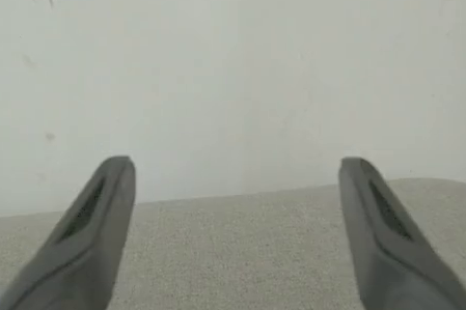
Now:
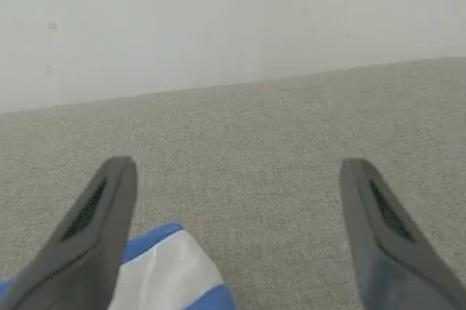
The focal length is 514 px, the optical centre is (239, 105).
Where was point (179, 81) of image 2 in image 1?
[163, 192]
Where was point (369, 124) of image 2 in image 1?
[342, 239]
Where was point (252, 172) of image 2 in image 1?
[234, 281]
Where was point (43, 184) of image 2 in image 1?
hidden
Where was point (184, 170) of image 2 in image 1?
[169, 278]
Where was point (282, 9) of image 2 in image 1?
[263, 129]
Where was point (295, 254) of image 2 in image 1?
out of view
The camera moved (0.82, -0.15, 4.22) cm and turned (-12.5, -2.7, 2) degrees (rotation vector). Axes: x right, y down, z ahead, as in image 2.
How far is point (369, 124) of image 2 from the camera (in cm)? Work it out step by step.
Match in image 1: (342, 239)
Lens distortion: small
With the camera's turn undone = (342, 239) rotated by (12.5, 2.7, -2) degrees = (367, 121)
Parallax in y = 121 − 124 = -3 px, too small to triangulate
Depth ≈ 39.3 cm
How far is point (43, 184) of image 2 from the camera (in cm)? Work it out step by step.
Match in image 1: hidden, so can't triangulate
Depth ≈ 35.0 cm
